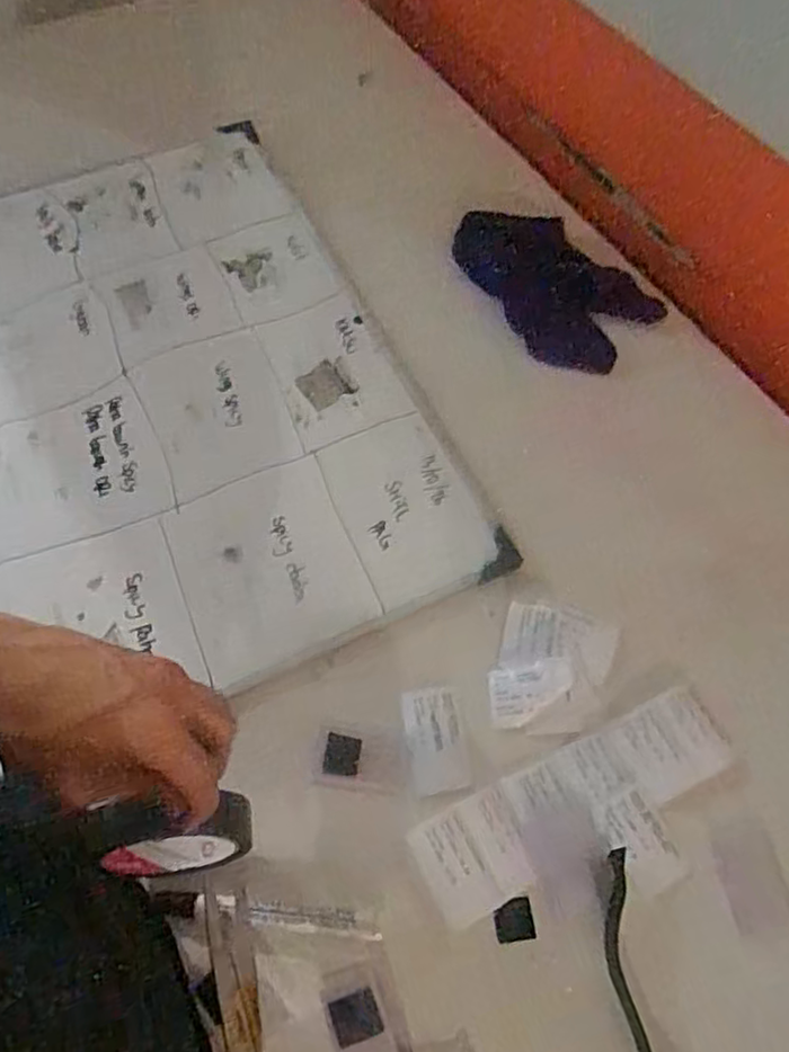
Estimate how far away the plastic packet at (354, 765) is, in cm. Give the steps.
Endpoints: (317, 761), (400, 761)
Actual size ≈ 5.8 cm
Size in the image = 400 - 317 = 83 px
Focal length ≈ 720 px
Depth = focal length × actual size / size in the image = 720 × 5.8 / 83 = 50.3 cm
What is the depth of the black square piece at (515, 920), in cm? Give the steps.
Endpoints: (513, 898), (521, 942)
Actual size ≈ 2.9 cm
Size in the image = √((521 - 513)² + (942 - 898)²) = 45 px
Depth = focal length × actual size / size in the image = 720 × 2.9 / 45 = 46.4 cm
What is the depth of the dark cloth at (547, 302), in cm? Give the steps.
Endpoints: (461, 218), (617, 355)
Actual size ≈ 20.7 cm
Size in the image = √((617 - 461)² + (355 - 218)²) = 208 px
Depth = focal length × actual size / size in the image = 720 × 20.7 / 208 = 71.7 cm
